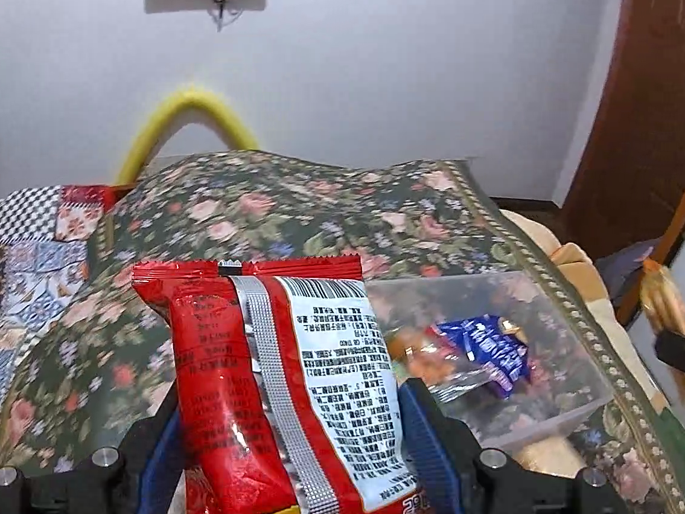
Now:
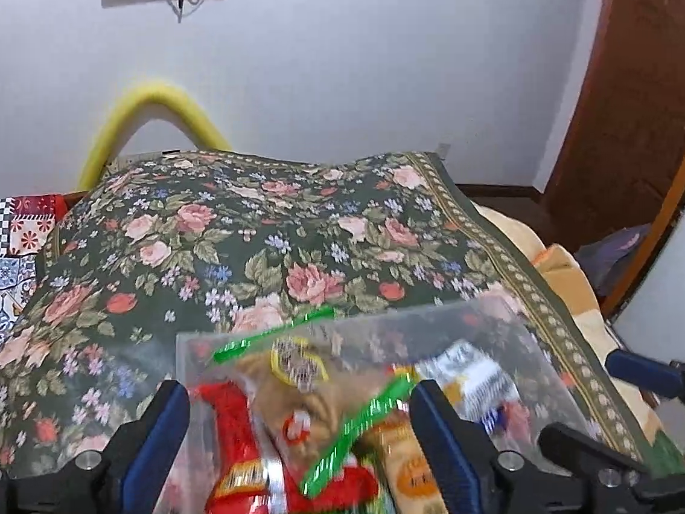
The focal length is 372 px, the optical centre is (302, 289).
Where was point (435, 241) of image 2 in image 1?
[464, 235]
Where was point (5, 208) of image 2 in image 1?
[53, 195]
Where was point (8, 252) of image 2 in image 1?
[55, 237]
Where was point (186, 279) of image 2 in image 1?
[253, 252]
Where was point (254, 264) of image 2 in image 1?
[312, 244]
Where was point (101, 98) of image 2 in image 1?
[141, 100]
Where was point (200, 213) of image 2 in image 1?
[260, 200]
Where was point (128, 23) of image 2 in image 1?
[170, 29]
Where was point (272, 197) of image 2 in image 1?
[318, 193]
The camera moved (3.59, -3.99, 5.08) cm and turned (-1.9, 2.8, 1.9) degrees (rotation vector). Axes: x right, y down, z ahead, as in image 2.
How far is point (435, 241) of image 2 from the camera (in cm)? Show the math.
Match in image 1: (464, 235)
Lens distortion: too large to triangulate
Depth ~ 45.0 cm
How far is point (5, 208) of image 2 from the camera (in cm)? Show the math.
Match in image 1: (53, 195)
Lens distortion: too large to triangulate
Depth ~ 57.9 cm
